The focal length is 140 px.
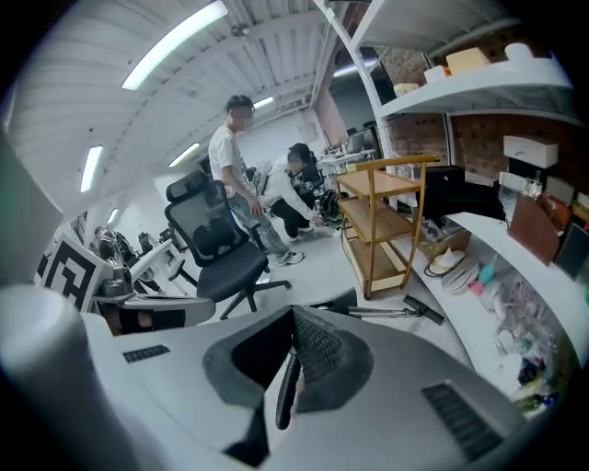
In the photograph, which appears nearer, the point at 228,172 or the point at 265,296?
the point at 228,172

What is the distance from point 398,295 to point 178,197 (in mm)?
1663

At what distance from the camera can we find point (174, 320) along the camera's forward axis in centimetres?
9.8

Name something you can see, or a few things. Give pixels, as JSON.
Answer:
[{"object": "tan box", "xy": [467, 62]}]

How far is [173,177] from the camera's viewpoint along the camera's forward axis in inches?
126.83

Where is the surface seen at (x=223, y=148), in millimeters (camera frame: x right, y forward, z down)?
(-503, 839, -647)

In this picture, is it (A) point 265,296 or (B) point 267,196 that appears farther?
(B) point 267,196

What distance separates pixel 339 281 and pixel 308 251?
532 mm

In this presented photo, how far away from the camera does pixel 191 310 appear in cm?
11.3

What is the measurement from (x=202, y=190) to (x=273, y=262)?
3.236 ft

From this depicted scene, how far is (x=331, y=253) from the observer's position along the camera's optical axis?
1298 millimetres

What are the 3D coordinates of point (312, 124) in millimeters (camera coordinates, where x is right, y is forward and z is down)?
(613, 3669, -3603)

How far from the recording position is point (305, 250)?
1.497 metres

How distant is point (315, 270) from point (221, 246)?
31.94 inches

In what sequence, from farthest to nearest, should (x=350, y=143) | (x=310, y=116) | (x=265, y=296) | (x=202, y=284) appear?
(x=310, y=116) → (x=350, y=143) → (x=265, y=296) → (x=202, y=284)

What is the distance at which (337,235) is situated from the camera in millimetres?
1494

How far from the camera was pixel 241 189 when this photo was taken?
3.224 feet

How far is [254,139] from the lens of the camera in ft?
12.635
